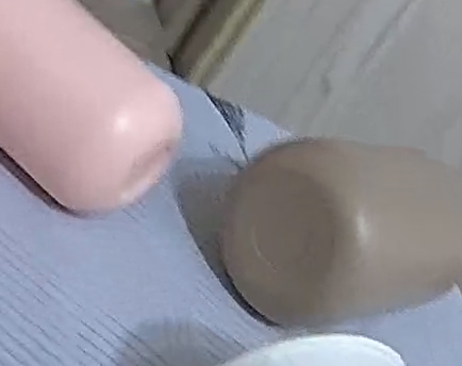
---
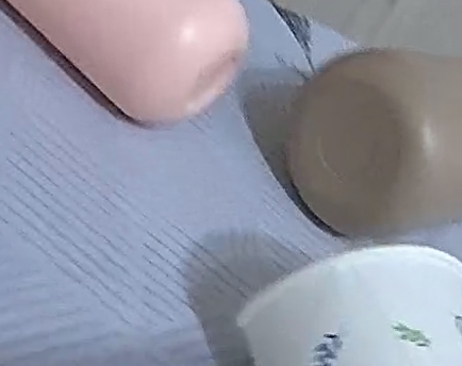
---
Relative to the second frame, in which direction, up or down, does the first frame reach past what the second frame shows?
up

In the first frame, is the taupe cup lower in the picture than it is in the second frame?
yes

